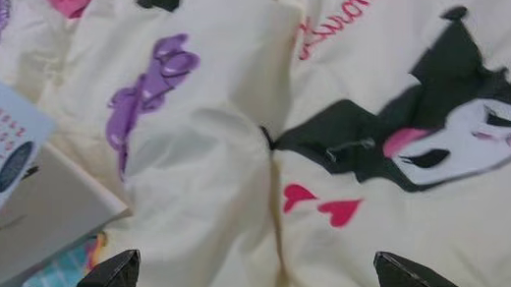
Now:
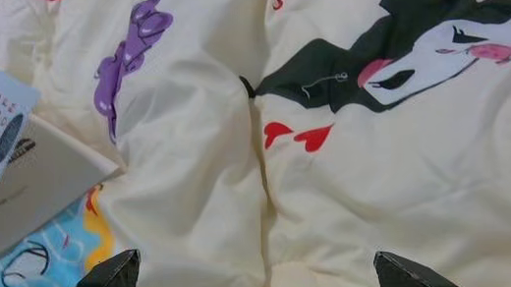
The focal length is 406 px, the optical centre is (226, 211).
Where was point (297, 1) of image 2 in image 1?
[324, 54]
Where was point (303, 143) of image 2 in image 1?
[327, 215]
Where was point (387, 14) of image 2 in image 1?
[418, 83]
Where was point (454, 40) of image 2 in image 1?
[488, 122]
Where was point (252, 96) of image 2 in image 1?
[271, 149]
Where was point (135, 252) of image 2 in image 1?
on the gripper
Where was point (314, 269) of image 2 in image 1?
out of view
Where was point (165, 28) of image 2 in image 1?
[190, 69]
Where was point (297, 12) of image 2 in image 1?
[323, 65]
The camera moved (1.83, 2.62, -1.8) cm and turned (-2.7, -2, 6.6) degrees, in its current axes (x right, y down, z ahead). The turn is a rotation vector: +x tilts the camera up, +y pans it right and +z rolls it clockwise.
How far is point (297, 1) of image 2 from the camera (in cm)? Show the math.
Same point in image 1: (324, 54)
Lens distortion: small
Corrected for the turn = (324, 54) rotated by (2.7, 2, -6.6) degrees = (321, 19)
Disparity in x = 321 - 297 = 24 px
Pixels from centre = 321 - 226 = 95 px
Depth = (focal length * move right - pixels from centre * move ahead) / disparity = (406 * 1.83 - 95 * (-1.8)) / 24 = (742.98 - (-171)) / 24 = 913.98 / 24 = 38.1 cm
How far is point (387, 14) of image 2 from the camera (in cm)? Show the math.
Same point in image 1: (418, 83)
Lens distortion: small
Corrected for the turn = (418, 83) rotated by (2.7, 2, -6.6) degrees = (421, 36)
Disparity in x = 421 - 387 = 34 px
Pixels from centre = 421 - 226 = 195 px
Depth = (focal length * move right - pixels from centre * move ahead) / disparity = (406 * 1.83 - 195 * (-1.8)) / 34 = (742.98 - (-351)) / 34 = 1093.98 / 34 = 32.2 cm
